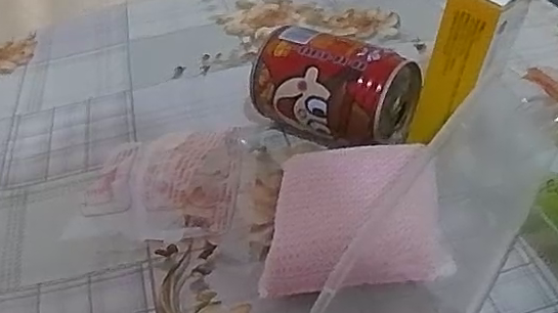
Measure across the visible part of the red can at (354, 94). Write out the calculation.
Real span ≈ 10.2 cm
Endpoints: (253, 65), (413, 112)
Apparent span = √((413 − 253)² + (112 − 65)²) = 167 px
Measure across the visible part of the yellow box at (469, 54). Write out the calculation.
Real span ≈ 3.5 cm
Endpoints: (435, 39), (495, 65)
Apparent span = √((495 − 435)² + (65 − 39)²) = 65 px
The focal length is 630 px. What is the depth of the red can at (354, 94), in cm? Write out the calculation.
Distance = focal length × real span ÷ apparent span = 630 × 10.2 ÷ 167 = 38.5 cm
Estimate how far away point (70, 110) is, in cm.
43.4
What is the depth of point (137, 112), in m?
0.429
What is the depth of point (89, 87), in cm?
45.8
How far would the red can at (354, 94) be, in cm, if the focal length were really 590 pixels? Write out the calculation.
Distance = focal length × real span ÷ apparent span = 590 × 10.2 ÷ 167 = 36.0 cm
